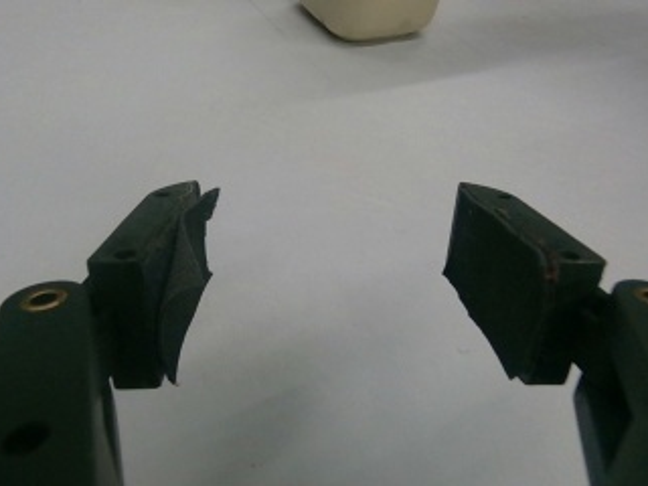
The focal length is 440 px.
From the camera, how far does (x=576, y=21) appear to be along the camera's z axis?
1.196 feet

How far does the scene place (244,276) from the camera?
15.5 centimetres

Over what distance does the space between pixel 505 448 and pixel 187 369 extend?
97 millimetres

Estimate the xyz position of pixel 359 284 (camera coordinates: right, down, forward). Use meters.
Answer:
(0.013, 0.015, 0.161)

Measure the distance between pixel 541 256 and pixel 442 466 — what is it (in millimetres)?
75

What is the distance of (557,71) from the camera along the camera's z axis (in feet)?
0.986

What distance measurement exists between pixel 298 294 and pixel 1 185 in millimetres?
126

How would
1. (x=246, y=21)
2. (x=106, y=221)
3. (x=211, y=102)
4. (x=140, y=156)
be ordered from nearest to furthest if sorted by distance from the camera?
(x=106, y=221) < (x=140, y=156) < (x=211, y=102) < (x=246, y=21)

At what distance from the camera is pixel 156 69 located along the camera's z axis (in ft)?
0.768

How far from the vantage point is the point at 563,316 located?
0.080 meters

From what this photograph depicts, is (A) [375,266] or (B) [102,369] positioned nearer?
(B) [102,369]

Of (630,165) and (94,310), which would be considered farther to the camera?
(630,165)

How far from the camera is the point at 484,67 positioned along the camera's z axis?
289 millimetres

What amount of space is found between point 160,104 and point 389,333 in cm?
15.8

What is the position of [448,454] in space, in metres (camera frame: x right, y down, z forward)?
(0.035, 0.060, 0.126)

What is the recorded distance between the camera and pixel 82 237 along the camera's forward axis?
0.510 ft

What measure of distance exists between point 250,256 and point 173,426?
64 mm

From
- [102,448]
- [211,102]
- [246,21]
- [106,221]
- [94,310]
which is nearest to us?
[102,448]

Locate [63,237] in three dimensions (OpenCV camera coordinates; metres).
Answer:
(-0.095, -0.002, 0.154)

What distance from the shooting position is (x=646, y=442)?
58 mm

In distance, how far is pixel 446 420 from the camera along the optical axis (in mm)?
133

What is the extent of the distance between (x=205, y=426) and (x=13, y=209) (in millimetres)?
113
